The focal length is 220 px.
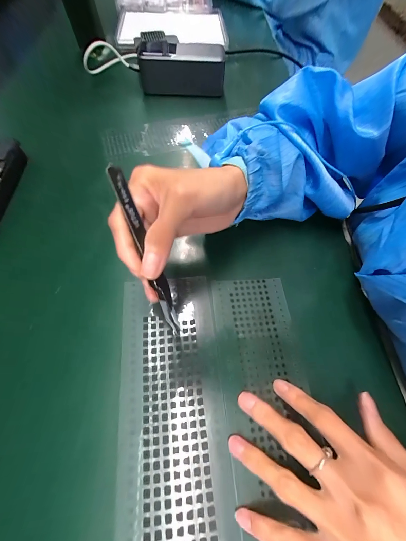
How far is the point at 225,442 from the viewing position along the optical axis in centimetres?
16.4

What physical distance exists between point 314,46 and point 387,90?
0.72 m

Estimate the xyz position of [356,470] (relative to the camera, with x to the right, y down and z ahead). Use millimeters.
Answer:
(85, 111, 122)

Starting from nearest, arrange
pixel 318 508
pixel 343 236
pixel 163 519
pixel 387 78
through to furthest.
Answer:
pixel 318 508 < pixel 163 519 < pixel 387 78 < pixel 343 236

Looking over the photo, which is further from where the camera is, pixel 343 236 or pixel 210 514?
pixel 343 236

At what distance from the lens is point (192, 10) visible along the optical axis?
0.45 meters

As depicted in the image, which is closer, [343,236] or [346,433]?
[346,433]

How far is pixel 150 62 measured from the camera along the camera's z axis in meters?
0.32

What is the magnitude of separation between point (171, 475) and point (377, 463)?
129mm

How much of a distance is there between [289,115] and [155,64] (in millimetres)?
245

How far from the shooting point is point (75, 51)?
1.325 feet

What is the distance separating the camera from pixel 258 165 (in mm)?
174

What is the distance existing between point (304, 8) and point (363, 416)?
87.8 centimetres

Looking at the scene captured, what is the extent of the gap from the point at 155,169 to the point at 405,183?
21.2cm

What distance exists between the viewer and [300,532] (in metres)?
0.13

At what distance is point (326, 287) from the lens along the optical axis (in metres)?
0.24

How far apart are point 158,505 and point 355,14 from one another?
3.540 feet

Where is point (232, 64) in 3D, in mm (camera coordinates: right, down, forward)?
(56, -393, 423)

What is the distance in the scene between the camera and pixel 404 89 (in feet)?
0.57

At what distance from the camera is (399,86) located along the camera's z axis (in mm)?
176

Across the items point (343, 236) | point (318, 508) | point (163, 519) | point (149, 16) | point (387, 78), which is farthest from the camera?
point (149, 16)

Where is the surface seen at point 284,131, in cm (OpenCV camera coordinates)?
(7.5, -12.7, 20.2)

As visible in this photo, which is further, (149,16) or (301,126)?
(149,16)
